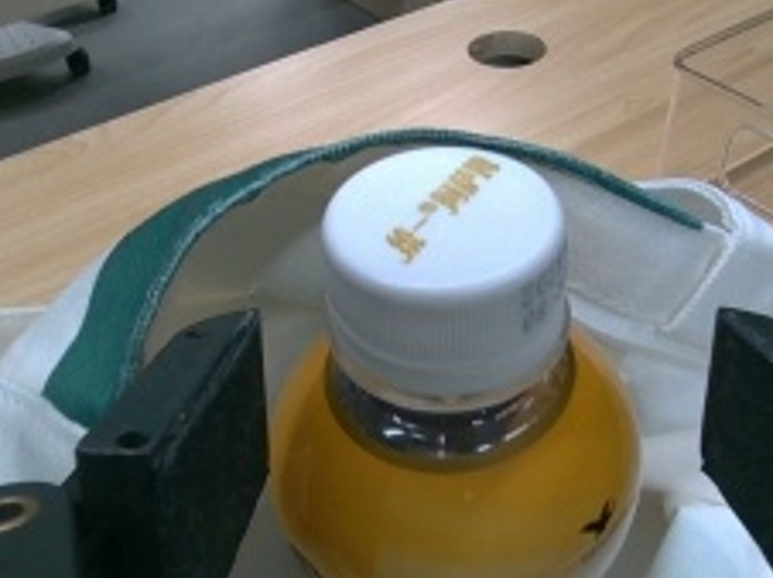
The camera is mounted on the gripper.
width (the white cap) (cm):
2.8
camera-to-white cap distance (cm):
8.5
